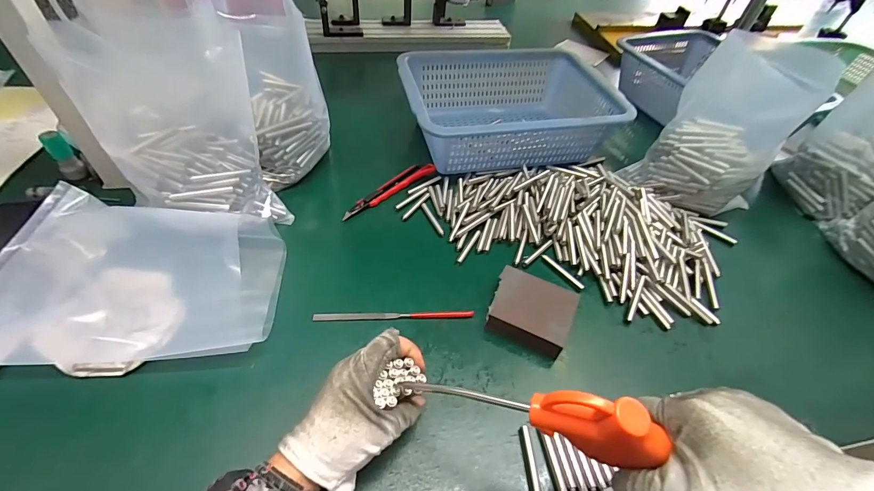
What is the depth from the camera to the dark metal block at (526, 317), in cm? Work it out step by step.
Edge pixels: (493, 297), (570, 329)
Real span parallel to the image plane: about 8.4 cm
Span in the image = sqrt((570 - 493)^2 + (329 - 297)^2) = 83 px
Focal length: about 390 px
Distance = focal length * real span / span in the image = 390 * 8.4 / 83 = 39.5 cm
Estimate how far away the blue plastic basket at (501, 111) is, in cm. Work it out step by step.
Edge pixels: (414, 114), (624, 96)
Real span parallel to the image plane: about 33.1 cm
Span in the image = sqrt((624 - 414)^2 + (114 - 96)^2) = 211 px
Distance = focal length * real span / span in the image = 390 * 33.1 / 211 = 61.2 cm
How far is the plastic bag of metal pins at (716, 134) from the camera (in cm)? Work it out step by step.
Edge pixels: (797, 43), (671, 202)
Real span parallel to the image plane: about 25.2 cm
Span in the image = sqrt((797 - 671)^2 + (202 - 43)^2) = 203 px
Distance = focal length * real span / span in the image = 390 * 25.2 / 203 = 48.4 cm
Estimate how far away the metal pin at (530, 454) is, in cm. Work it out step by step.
Edge pixels: (523, 424), (535, 490)
Real span parallel to the image plane: about 5.4 cm
Span in the image = sqrt((535 - 523)^2 + (490 - 424)^2) = 67 px
Distance = focal length * real span / span in the image = 390 * 5.4 / 67 = 31.4 cm
